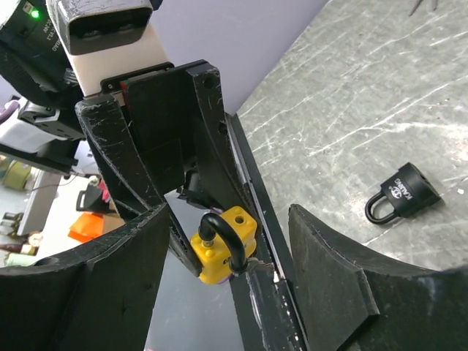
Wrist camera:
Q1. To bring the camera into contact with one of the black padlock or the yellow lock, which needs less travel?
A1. the yellow lock

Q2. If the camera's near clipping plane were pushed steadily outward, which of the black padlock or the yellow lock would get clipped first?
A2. the yellow lock

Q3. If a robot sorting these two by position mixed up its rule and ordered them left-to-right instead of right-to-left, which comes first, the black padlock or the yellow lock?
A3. the yellow lock

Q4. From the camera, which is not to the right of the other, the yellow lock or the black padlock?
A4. the yellow lock

